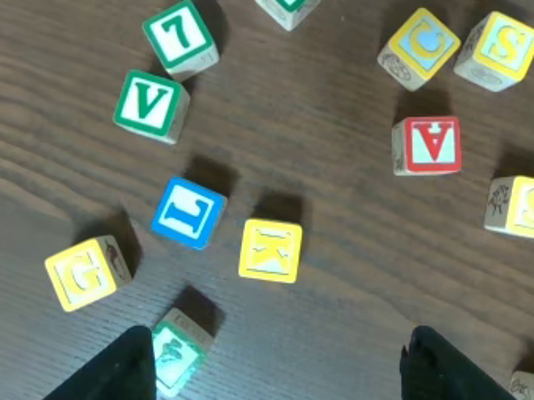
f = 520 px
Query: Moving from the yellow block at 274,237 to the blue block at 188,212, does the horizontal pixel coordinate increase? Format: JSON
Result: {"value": "no"}
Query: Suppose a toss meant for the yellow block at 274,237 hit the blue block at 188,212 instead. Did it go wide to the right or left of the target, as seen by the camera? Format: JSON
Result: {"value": "left"}
